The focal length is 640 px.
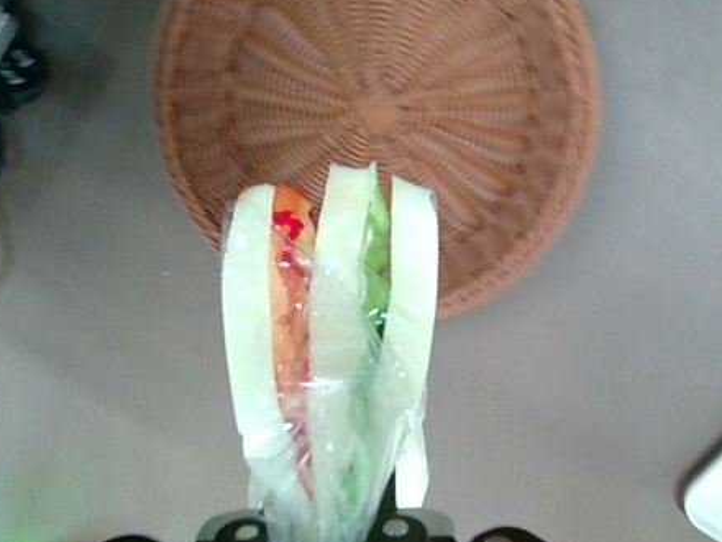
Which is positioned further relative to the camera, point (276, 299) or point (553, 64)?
point (553, 64)

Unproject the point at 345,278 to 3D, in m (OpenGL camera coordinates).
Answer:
(-0.003, -0.002, -0.150)

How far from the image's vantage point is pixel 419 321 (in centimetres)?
15.0

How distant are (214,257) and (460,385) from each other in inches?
9.00

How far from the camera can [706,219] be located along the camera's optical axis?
1.452 ft

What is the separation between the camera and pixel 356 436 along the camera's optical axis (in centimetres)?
13.0

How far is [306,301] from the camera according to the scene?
0.485 ft

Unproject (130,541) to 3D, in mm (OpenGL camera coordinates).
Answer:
(-39, -46, -112)

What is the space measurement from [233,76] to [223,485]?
37.5cm

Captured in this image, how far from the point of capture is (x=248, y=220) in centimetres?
16.1

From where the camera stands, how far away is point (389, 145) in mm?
457

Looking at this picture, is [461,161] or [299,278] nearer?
[299,278]

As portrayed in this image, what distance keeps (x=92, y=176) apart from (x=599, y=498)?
50.4 centimetres

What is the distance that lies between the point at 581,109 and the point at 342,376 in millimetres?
306

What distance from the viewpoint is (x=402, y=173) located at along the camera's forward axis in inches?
18.22

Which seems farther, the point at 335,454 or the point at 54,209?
the point at 54,209

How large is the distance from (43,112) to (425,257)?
1.510ft

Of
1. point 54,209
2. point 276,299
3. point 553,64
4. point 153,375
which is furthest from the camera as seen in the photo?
point 153,375

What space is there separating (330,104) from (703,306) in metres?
0.320

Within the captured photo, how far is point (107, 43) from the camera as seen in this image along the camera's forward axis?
0.488 m

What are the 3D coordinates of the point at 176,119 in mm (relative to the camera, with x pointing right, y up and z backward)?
(-125, 104, -449)

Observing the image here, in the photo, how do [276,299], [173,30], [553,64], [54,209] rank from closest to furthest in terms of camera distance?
[276,299]
[553,64]
[173,30]
[54,209]

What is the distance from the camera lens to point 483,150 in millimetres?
444
